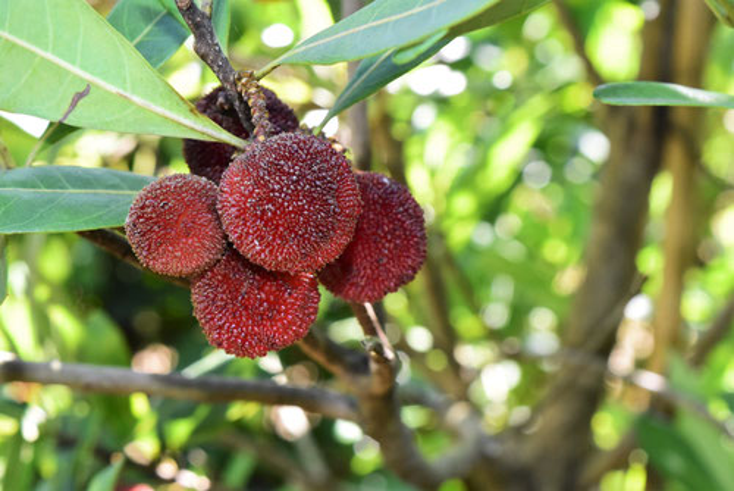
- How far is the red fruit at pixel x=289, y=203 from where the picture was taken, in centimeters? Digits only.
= 23.3
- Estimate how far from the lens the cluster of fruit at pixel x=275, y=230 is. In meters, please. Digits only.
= 0.232
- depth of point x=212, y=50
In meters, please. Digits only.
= 0.232
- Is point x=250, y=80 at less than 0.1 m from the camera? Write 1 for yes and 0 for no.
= 0
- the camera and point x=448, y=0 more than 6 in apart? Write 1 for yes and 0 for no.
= 1
